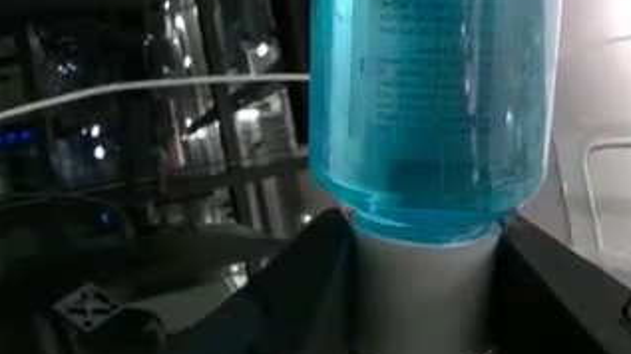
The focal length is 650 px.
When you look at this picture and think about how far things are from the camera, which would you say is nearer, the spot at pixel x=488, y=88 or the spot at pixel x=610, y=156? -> spot at pixel x=488, y=88
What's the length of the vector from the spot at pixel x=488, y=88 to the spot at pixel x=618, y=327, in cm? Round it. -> 4
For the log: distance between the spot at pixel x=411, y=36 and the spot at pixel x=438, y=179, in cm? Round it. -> 2
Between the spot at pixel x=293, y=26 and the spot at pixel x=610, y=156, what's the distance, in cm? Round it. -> 167
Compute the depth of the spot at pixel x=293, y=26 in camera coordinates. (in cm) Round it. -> 333
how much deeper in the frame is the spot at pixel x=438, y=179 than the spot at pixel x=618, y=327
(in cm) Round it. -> 2
